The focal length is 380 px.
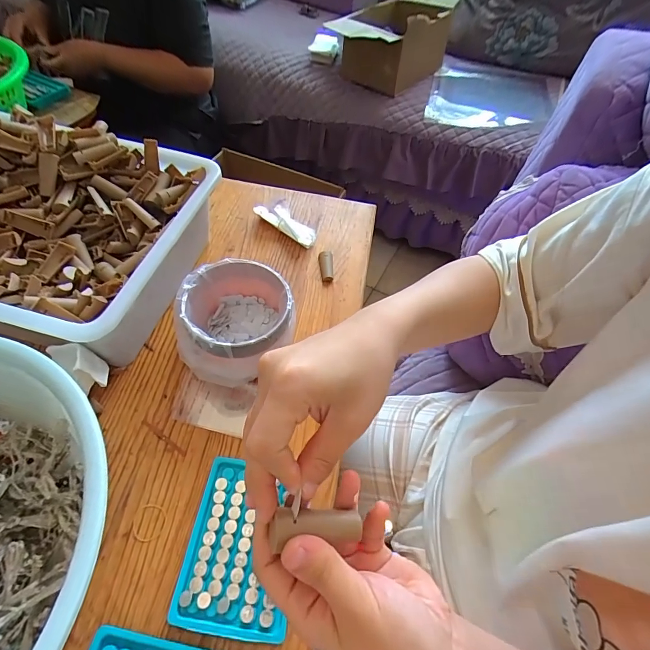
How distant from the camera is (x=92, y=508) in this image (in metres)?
0.265

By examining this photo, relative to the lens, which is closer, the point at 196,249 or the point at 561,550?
the point at 561,550

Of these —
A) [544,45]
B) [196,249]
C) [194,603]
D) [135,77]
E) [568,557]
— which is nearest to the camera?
[568,557]

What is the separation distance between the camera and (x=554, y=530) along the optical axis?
25.6cm

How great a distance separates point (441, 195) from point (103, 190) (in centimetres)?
84.3

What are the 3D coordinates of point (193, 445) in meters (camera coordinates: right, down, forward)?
(-0.137, 0.125, 0.397)

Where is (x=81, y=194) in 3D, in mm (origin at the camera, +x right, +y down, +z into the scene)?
(-295, -159, 449)

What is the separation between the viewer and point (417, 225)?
1.209 metres

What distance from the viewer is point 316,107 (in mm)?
1029

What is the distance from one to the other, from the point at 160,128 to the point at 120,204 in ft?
2.257

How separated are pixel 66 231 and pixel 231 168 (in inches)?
30.67

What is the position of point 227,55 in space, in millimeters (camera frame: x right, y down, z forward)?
(-294, -816, 1117)

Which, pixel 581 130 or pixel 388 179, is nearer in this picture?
pixel 581 130

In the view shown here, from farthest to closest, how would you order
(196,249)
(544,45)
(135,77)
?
(544,45), (135,77), (196,249)

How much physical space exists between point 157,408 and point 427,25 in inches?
39.83

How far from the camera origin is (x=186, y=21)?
88.3cm

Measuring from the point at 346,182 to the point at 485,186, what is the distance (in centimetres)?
44.1

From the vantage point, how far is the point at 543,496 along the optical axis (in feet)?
0.874

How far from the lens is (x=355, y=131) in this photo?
1022 millimetres

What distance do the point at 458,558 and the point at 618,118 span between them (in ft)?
1.550

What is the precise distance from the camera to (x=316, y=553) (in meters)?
0.195

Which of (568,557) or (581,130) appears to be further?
(581,130)

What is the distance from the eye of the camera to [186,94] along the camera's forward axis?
99.0 centimetres
